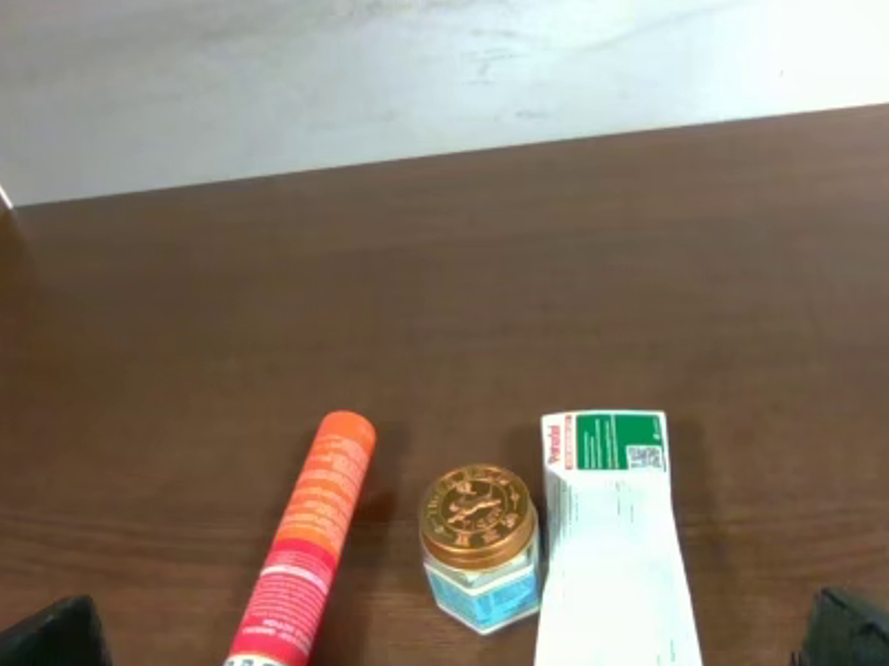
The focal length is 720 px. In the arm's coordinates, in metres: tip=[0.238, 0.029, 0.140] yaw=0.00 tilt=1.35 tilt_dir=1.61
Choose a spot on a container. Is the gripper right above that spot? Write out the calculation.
Container: pixel (482, 545)
Going straight down, the gripper lands: below the picture
Gap right in the picture ≈ -0.010 m
Gap up in the picture ≈ 0.094 m
Picture right, in the arm's axes = (cos(yaw), sin(yaw)) = (cos(0.00), sin(0.00)) = (1.000, 0.000)
Picture up, in the arm's axes = (-sin(yaw), cos(yaw)) = (0.000, 1.000)
Move = gap right × picture right + gap up × picture up = -0.010 × (1.000, 0.000) + 0.094 × (0.000, 1.000) = (-0.010, 0.094) m
New position = tip + move = (0.238, 0.029) + (-0.010, 0.094) = (0.228, 0.123) m
Length of the move = √((-0.010)² + 0.094²) = 0.095 m
Lined up (within 0.02 m)? 0.095 ≥ 0.02, so no
